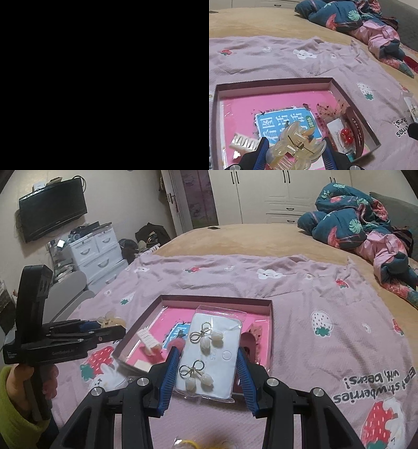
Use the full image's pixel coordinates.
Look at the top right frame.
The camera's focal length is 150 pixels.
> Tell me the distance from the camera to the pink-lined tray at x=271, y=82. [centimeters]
32.9 cm
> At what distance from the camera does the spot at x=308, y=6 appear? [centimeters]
120.1 cm
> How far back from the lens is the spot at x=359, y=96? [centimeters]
41.3 cm
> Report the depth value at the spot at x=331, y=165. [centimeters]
8.2 cm
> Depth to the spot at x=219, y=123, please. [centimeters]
22.7 cm
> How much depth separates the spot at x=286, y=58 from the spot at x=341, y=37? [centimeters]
52.6 cm
